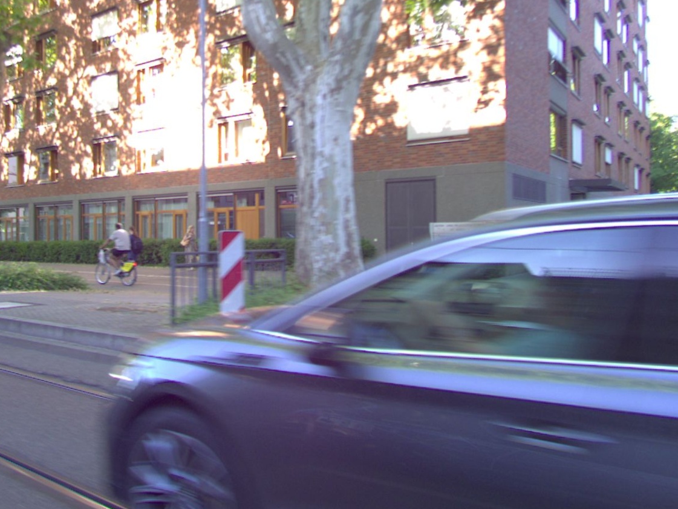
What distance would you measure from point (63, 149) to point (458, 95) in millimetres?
20630

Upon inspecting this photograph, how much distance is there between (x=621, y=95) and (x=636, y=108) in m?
8.23

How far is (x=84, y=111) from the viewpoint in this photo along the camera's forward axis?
28.4 meters

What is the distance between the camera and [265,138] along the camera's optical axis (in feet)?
75.6

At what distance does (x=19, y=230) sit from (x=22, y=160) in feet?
12.9

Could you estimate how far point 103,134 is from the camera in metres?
27.8

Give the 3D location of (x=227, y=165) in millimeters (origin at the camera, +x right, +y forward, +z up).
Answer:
(-4592, 24297, 3562)

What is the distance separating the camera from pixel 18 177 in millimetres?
31742

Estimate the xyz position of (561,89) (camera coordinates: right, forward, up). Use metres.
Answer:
(8.71, 25.70, 6.46)

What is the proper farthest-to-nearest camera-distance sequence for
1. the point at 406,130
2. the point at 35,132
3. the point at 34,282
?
the point at 35,132 > the point at 406,130 > the point at 34,282

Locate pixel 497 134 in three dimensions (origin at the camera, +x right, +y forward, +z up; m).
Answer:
(4.59, 18.85, 3.50)

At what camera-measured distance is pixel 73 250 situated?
86.1ft

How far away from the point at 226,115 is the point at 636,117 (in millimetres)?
36469

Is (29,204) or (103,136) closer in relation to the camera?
(103,136)

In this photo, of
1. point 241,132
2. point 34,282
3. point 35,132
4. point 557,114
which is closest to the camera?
point 34,282

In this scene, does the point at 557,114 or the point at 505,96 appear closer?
the point at 505,96

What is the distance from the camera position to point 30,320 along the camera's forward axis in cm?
817

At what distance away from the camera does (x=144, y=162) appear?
87.9ft

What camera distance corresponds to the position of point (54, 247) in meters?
27.2

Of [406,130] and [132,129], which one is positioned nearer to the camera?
[406,130]

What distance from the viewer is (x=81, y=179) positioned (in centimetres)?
2871

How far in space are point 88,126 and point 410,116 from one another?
16992 mm

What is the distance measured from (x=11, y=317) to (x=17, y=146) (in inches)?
1077
